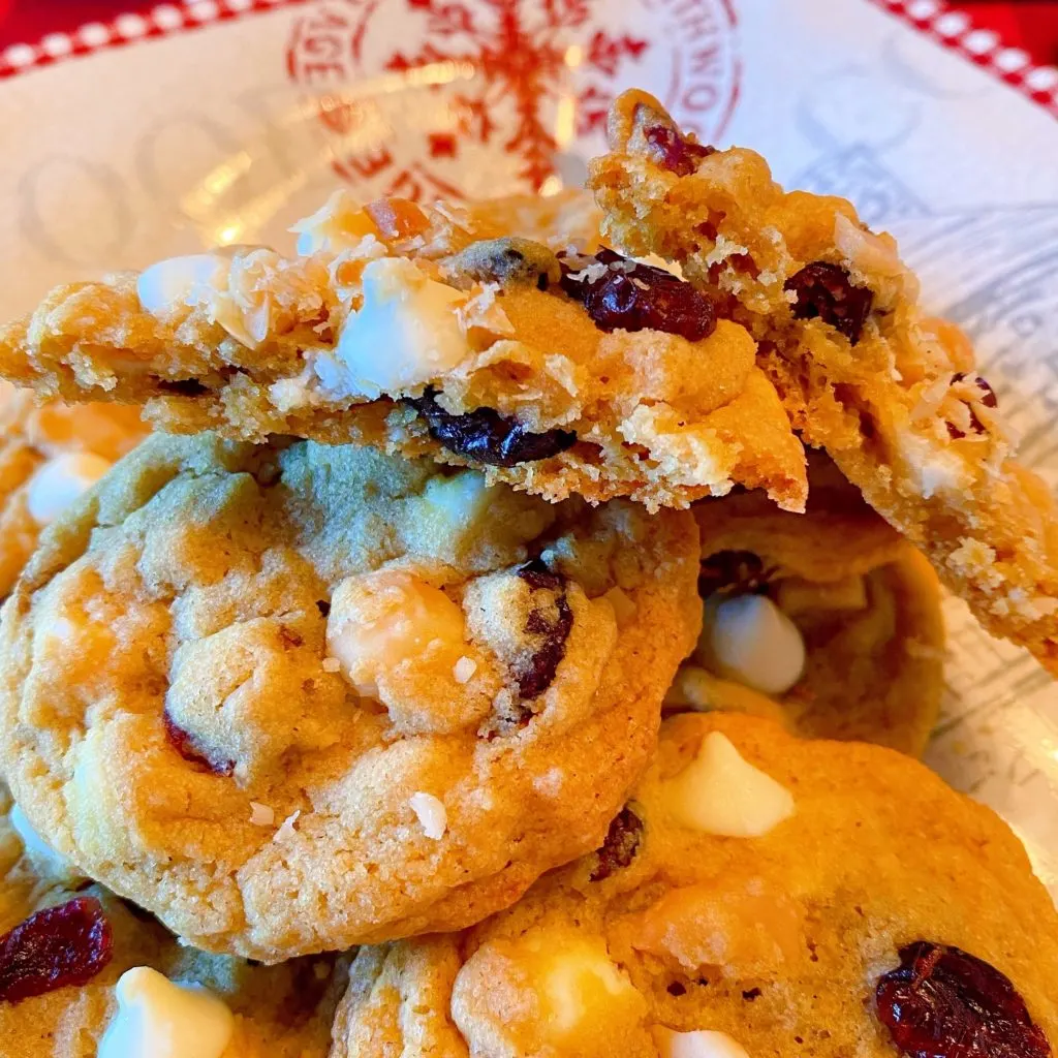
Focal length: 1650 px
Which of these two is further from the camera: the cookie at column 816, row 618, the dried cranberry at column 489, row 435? The cookie.
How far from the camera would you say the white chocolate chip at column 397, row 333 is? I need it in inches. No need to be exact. 5 inches.
